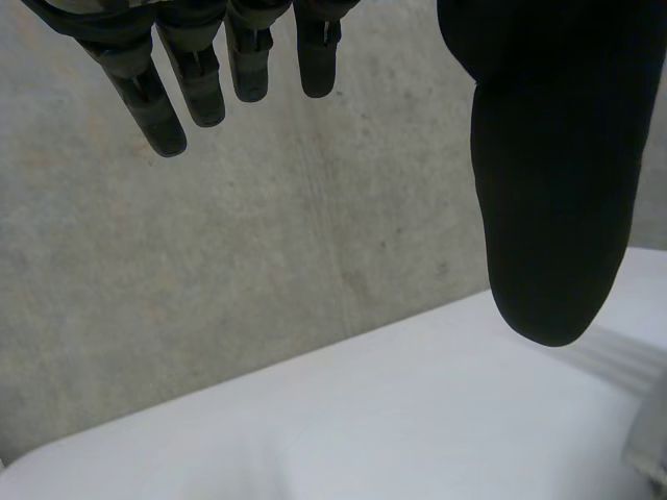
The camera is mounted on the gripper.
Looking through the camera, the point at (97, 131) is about 592 mm away.
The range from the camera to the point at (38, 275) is 597 mm.
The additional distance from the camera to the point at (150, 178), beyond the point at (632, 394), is 173 mm.
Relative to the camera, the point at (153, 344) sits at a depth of 658 mm.
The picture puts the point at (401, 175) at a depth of 746 mm.
